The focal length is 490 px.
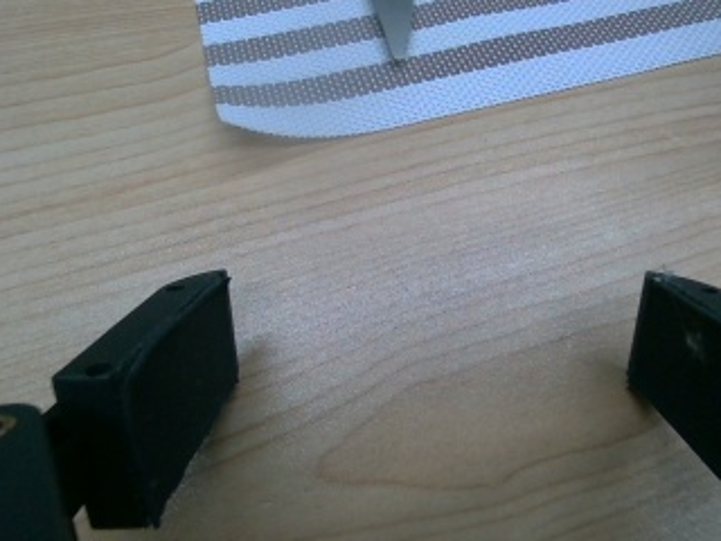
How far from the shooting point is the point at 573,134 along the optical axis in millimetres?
130

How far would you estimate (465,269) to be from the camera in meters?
0.112

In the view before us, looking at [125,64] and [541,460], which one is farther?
[125,64]

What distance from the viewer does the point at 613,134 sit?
0.130 m

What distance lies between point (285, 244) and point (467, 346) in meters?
0.048

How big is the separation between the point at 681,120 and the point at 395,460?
12.0cm

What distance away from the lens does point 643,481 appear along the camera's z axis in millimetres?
89

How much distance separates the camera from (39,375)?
106 mm

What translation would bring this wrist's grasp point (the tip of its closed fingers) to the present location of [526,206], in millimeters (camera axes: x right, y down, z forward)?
(26, -24, 7)

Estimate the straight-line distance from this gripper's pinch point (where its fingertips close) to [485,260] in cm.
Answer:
1.7

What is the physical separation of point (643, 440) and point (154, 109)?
0.146 meters

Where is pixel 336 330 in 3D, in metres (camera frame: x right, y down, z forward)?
(-0.005, 0.013, 0.107)

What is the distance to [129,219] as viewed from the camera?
123 millimetres

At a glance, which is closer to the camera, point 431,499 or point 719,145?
point 431,499

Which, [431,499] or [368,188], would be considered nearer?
[431,499]

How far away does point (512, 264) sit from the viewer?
11.2 cm

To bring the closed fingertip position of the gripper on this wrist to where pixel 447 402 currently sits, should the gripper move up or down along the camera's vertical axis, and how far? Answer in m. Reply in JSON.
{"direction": "down", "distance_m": 0.019}

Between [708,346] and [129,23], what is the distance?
0.583 ft

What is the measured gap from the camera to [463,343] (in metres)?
0.104

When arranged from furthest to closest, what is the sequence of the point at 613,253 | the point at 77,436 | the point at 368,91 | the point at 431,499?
the point at 368,91, the point at 613,253, the point at 431,499, the point at 77,436

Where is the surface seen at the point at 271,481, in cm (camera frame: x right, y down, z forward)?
(-1.7, 4.0, 9.3)

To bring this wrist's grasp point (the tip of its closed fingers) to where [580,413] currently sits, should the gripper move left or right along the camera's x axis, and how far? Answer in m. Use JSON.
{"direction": "right", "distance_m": 0.029}

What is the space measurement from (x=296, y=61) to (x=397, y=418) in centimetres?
10.7

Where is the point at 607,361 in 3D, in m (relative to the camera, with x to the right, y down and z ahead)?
(0.052, 0.019, 0.101)

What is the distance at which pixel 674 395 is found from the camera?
76 millimetres

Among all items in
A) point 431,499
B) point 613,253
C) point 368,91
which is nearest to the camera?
point 431,499

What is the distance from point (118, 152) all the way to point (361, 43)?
7.7 centimetres
